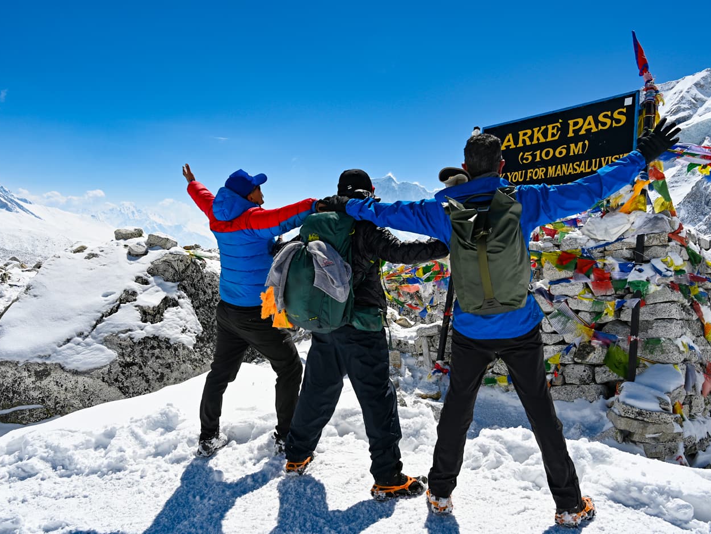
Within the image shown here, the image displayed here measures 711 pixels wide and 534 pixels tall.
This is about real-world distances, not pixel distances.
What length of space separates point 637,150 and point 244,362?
5.40 meters

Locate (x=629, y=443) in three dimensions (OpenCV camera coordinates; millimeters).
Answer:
(3215, 2073, 4800)

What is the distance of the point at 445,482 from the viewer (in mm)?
2592

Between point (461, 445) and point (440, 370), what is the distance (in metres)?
3.96

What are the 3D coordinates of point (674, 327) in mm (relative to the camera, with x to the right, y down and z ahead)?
(3938, 748, 5062)

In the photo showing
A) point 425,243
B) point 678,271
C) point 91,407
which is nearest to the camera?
point 425,243

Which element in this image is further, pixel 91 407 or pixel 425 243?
pixel 91 407

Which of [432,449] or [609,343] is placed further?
[609,343]

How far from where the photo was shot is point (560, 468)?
2.44m

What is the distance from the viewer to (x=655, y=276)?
16.9 ft

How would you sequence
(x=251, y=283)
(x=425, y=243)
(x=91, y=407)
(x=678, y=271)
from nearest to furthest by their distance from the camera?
(x=425, y=243) < (x=251, y=283) < (x=91, y=407) < (x=678, y=271)

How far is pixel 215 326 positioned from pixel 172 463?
294 centimetres

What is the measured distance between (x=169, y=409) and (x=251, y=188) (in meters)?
2.29

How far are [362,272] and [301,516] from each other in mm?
1660

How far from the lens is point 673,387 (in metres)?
4.79

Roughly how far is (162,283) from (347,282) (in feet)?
13.8

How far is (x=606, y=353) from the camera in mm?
5417

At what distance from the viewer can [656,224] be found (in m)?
5.05

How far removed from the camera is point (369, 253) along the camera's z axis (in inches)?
112

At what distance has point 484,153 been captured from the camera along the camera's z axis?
8.32 feet

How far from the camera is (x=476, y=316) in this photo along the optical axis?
251cm

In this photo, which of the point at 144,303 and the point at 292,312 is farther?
the point at 144,303

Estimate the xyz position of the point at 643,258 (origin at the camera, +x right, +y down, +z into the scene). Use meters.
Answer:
(3.74, -0.11, 5.31)
